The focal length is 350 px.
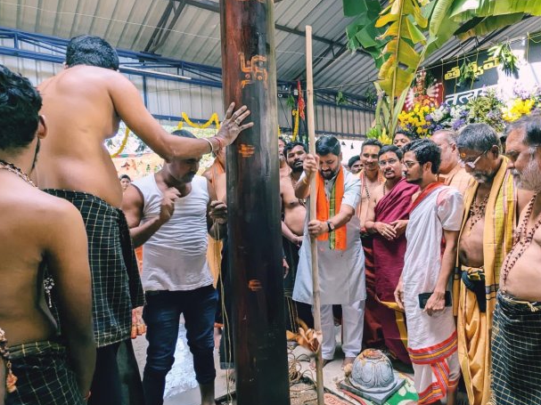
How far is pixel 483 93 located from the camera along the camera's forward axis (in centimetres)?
645

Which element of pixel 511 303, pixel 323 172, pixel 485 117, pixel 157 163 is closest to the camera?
pixel 511 303

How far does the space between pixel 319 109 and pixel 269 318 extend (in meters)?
13.5

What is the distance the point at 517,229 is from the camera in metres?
2.17

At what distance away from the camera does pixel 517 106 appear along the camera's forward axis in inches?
195

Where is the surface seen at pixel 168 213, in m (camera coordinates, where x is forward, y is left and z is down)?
(2.71, 0.75, 0.08)

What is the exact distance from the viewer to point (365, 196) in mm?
4402

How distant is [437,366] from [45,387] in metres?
2.78

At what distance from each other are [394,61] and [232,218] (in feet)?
14.5

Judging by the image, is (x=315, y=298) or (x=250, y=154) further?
(x=315, y=298)

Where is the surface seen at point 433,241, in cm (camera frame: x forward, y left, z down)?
(299, -146, 35)

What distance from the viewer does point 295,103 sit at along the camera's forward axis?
40.3 feet

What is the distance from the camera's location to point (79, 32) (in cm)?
796

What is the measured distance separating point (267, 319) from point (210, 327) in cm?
158

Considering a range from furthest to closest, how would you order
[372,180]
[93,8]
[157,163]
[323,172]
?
[157,163] → [93,8] → [372,180] → [323,172]

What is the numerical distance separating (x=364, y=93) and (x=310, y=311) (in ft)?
42.0

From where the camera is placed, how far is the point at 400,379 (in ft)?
11.2

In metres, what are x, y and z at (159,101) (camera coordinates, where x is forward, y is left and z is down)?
(10.15, 3.07, -2.84)

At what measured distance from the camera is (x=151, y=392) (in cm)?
274

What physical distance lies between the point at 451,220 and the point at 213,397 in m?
2.49

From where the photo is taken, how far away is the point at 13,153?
130cm

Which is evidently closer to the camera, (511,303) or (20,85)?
(20,85)

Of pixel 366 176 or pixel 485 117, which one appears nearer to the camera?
pixel 366 176
